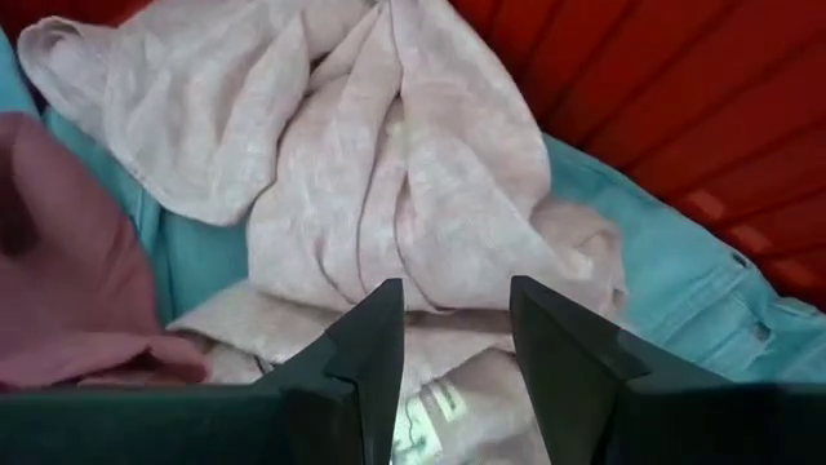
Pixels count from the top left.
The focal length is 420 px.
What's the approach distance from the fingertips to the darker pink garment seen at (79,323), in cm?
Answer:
For the fingertips to be even with the darker pink garment seen at (79,323), the arm must advance 6 cm.
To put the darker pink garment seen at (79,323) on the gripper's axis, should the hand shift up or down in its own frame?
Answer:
To aim directly at the darker pink garment seen at (79,323), the end effector must shift, in its own frame, down.
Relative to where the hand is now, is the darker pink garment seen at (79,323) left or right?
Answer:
To line up with the darker pink garment seen at (79,323), the gripper must shift left.
